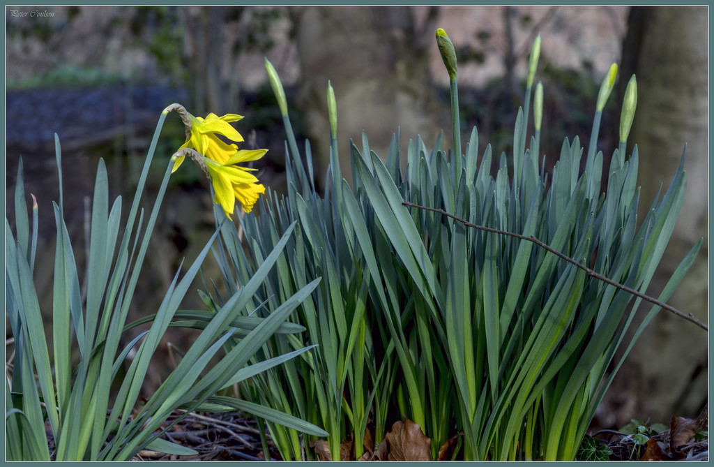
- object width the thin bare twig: 0.004m
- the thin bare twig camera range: 0.730m
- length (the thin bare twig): 0.330m
